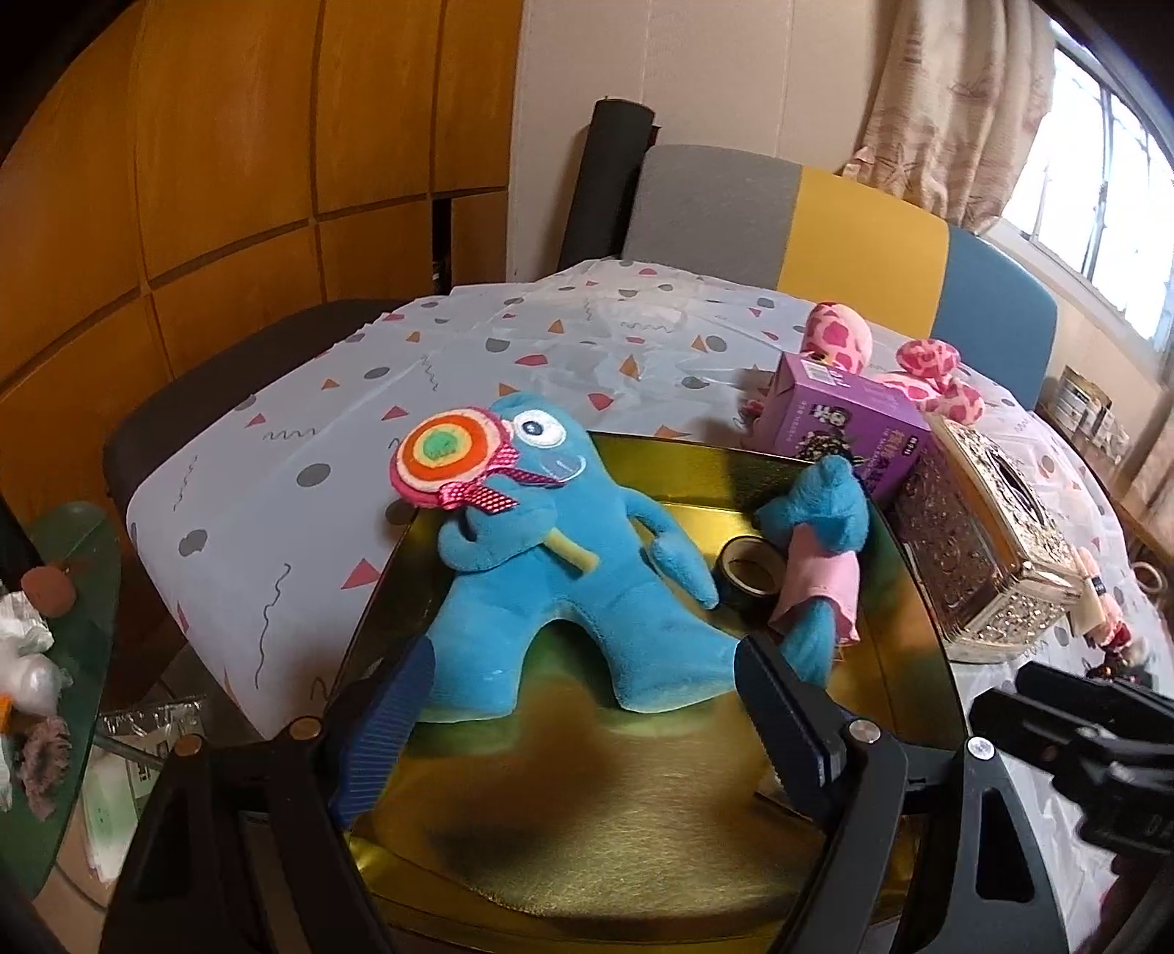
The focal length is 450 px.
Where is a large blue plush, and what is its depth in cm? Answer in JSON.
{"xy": [666, 660], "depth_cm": 17.8}
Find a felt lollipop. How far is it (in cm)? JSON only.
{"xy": [442, 465], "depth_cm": 19.7}
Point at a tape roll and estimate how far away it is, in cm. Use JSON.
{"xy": [748, 571], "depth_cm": 26.5}
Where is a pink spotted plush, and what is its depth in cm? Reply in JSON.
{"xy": [837, 336], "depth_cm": 33.5}
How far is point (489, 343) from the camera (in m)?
0.492
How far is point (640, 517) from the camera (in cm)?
23.9
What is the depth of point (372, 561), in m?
0.260
